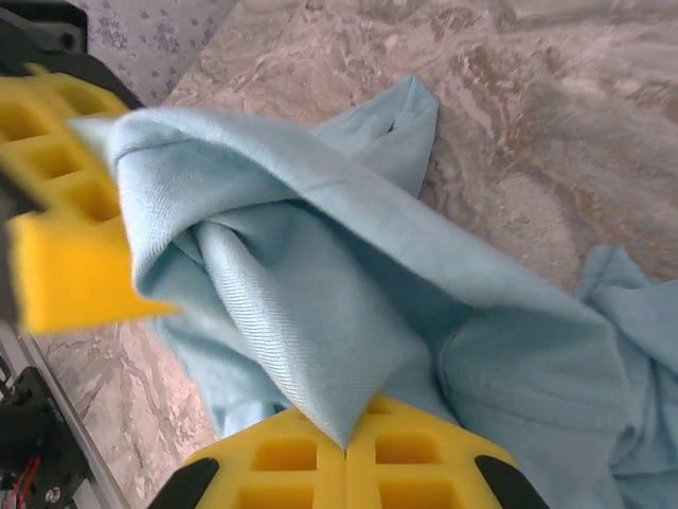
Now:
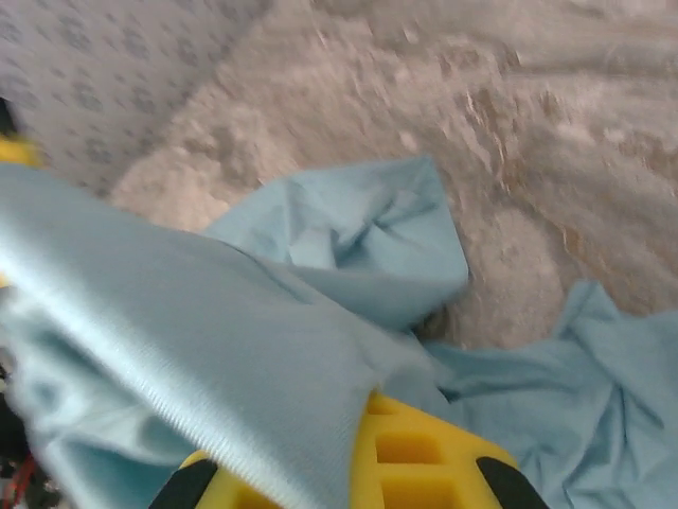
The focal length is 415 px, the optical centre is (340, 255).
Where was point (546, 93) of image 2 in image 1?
[548, 48]
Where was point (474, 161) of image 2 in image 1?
[473, 127]
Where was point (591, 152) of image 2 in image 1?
[602, 106]
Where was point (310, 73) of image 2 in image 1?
[295, 49]
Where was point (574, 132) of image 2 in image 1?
[582, 86]
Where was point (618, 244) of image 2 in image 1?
[638, 203]
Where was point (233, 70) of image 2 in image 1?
[215, 53]
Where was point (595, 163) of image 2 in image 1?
[608, 118]
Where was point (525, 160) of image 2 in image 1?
[530, 121]
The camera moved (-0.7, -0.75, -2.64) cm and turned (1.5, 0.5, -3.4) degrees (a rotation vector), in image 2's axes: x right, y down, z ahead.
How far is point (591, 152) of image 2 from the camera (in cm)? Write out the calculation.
Match in image 1: (602, 106)
Lens distortion: small
With the camera's turn undone = (602, 106) rotated by (-1.5, -0.5, 3.4) degrees = (603, 134)
Shift in y = 134 - 152 = -18 px
Pixels from centre = 134 - 255 = -121 px
Depth = (focal length * move down - pixels from centre * move ahead) / shift = (415 * (-0.75) - (-121) * (-2.64)) / (-18) = (-311.25 - 319.44) / (-18) = -630.69 / (-18) = 35.0 cm
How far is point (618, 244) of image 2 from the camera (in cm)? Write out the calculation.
Match in image 1: (638, 203)
Lens distortion: small
With the camera's turn undone = (638, 203) rotated by (-1.5, -0.5, 3.4) degrees = (634, 232)
Shift in x = 634 - 618 = 16 px
Pixels from centre = 634 - 340 = 294 px
Depth = (focal length * move right - pixels from centre * move ahead) / shift = (415 * (-0.7) - 294 * (-2.64)) / 16 = (-290.5 - (-776.16)) / 16 = 485.66 / 16 = 30.4 cm
